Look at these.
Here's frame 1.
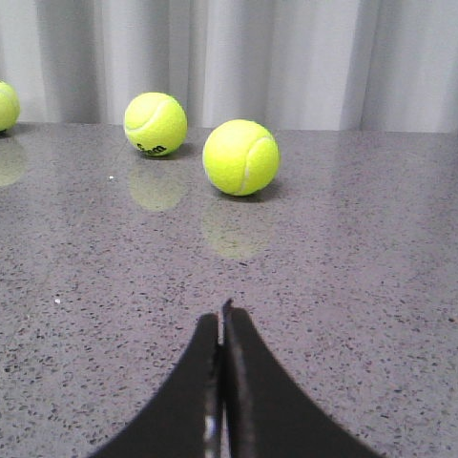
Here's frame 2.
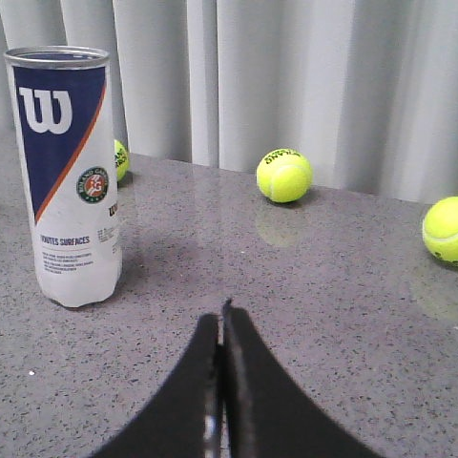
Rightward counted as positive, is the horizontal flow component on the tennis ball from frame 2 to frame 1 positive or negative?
Negative
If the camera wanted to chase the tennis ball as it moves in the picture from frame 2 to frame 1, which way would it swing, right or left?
Left
